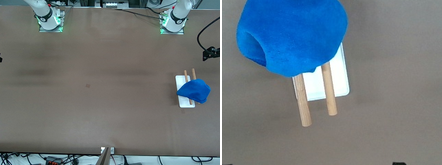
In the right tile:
Find the distance between the rods at [329, 95] and the camera. About 0.429m.
Estimate how far from the lens the towel at [291, 33] is. About 0.333m.
Looking at this photo, what's the depth of the spot at [376, 158]? About 0.566m.
Could you estimate how far the spot at [280, 109] is from the camera? About 0.542m.
Would you say the spot at [321, 152] sits under 0.35m away from the camera? Return a boolean. False
Which is closer to the camera if you compare the spot at [409, 27] and the spot at [310, 30]? The spot at [310, 30].
